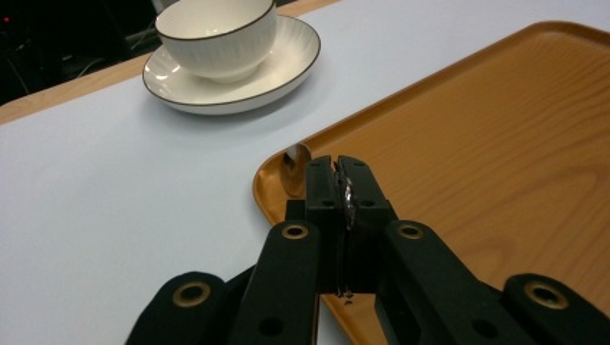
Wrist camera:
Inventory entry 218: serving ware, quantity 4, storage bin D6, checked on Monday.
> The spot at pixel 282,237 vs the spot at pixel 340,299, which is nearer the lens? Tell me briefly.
Should be the spot at pixel 282,237.
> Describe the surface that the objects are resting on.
White tabletop with a wooden edge
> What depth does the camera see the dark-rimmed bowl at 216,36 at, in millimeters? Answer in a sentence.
I'd say 255 millimeters.
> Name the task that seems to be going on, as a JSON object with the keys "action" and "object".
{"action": "picking up or placing", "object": "shiny metal utensil"}
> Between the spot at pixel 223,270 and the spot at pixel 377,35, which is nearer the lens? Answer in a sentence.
The spot at pixel 223,270 is nearer the lens.
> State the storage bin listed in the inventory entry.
D6
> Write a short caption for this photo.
Gripper over a wooden tray near a bowl and saucer
